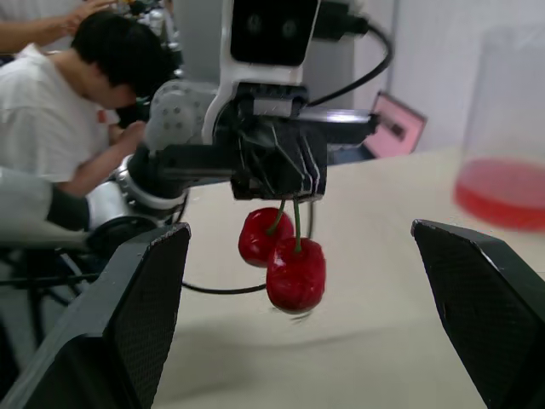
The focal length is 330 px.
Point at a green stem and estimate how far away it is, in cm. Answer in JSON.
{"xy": [271, 229], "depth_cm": 13.5}
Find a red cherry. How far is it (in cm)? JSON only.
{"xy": [295, 274], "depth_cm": 11.4}
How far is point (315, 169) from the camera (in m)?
0.125
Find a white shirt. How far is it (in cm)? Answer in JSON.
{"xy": [52, 131], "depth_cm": 82.0}
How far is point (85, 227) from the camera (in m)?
0.313
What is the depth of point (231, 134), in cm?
16.1
